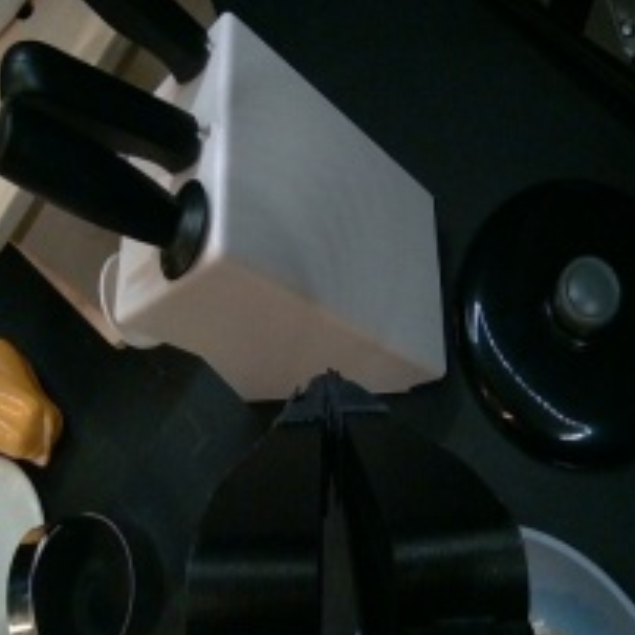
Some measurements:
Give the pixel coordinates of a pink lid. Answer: Can't see any pink lid
